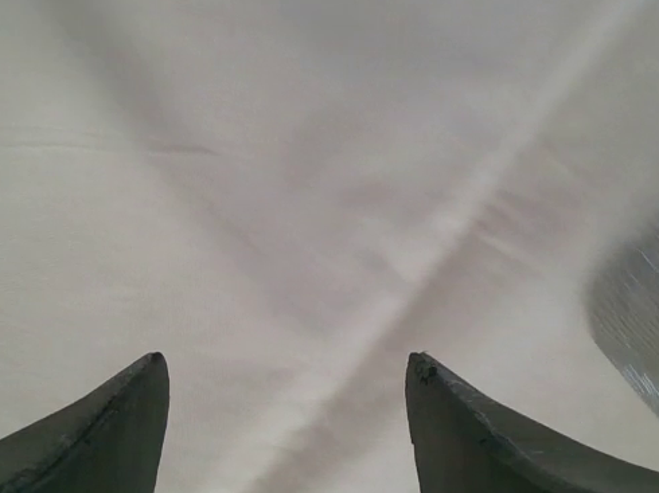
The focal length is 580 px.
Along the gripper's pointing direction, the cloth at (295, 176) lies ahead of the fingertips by 0.103 meters.
